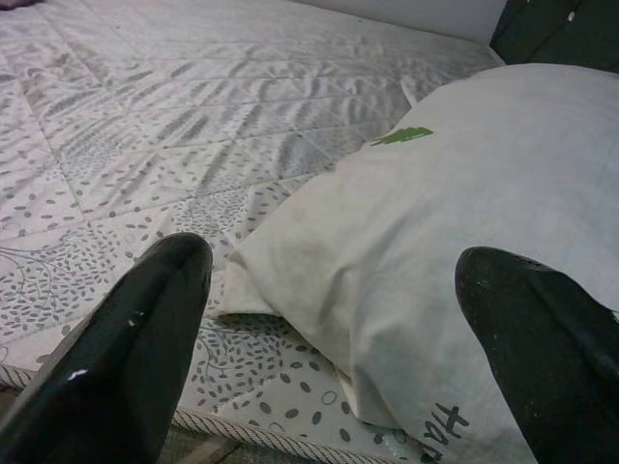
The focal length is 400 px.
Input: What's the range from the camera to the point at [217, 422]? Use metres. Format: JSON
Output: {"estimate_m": 0.23}
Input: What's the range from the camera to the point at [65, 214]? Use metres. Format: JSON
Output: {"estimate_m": 0.34}
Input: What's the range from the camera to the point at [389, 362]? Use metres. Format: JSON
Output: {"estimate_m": 0.22}
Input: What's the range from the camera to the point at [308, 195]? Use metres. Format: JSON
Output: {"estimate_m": 0.28}
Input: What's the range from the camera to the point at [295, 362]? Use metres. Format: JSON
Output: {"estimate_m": 0.28}
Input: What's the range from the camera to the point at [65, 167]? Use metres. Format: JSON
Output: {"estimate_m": 0.39}
